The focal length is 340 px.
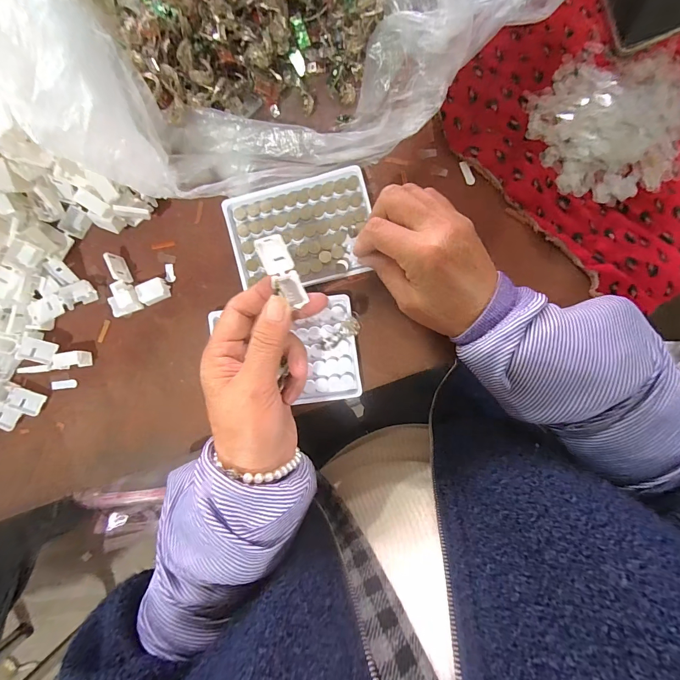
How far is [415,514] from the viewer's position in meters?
0.279

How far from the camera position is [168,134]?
300mm

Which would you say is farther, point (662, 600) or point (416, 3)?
point (416, 3)

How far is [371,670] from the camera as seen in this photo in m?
0.182

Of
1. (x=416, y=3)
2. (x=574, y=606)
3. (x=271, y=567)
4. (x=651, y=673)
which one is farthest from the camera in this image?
(x=416, y=3)

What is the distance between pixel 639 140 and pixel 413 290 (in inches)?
10.35

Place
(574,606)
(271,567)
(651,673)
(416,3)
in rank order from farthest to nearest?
(416,3)
(271,567)
(574,606)
(651,673)

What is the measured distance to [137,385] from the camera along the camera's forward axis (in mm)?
315

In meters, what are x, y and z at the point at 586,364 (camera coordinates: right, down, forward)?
(0.180, 0.018, 0.250)

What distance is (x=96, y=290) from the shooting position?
0.321 m

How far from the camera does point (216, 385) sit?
232mm

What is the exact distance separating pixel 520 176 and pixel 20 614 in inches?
67.73

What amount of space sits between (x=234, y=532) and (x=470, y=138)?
379 millimetres

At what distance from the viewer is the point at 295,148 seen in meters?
0.295

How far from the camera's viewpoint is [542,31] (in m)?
0.320

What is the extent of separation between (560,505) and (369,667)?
0.142m

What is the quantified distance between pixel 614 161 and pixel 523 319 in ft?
0.689

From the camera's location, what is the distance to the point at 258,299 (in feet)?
0.815

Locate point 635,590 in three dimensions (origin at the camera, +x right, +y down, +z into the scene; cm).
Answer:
(13.9, 11.7, 16.1)

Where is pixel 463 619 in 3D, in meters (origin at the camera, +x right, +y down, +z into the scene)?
(0.069, 0.156, 0.191)

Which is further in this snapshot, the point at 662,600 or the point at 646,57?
the point at 646,57

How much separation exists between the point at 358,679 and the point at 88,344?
0.332 meters

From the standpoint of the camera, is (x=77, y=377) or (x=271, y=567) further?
(x=77, y=377)
